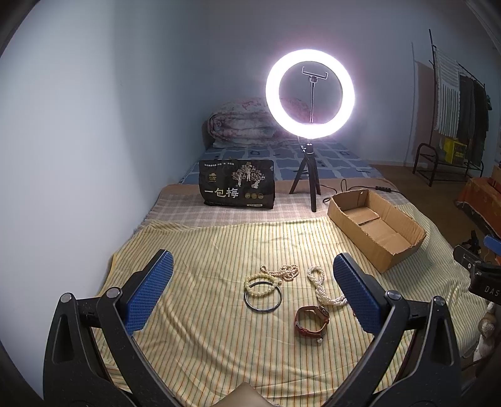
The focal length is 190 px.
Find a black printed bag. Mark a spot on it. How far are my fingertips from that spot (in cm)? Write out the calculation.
Where the fingertips would meet: at (250, 248), depth ≈ 13.1 cm
Black printed bag: at (237, 187), depth ≈ 58.4 cm
Forward = object depth − fingertip depth = 58.4 − 13.1 = 45.3 cm
Right of the fingertips ≈ -4.1 cm
Down from the fingertips ≈ -6.7 cm
Straight-line distance = √(forward² + right² + down²) = √(45.3² + (-4.1)² + (-6.7)²) = 46.0 cm
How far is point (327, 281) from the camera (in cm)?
34.4
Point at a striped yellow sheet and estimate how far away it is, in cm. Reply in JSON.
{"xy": [203, 250], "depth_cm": 44.2}
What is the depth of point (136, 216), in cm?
52.7
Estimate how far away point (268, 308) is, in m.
0.308
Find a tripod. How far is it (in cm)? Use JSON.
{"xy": [310, 150], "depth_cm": 55.0}
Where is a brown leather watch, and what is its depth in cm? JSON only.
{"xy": [311, 321], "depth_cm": 27.4}
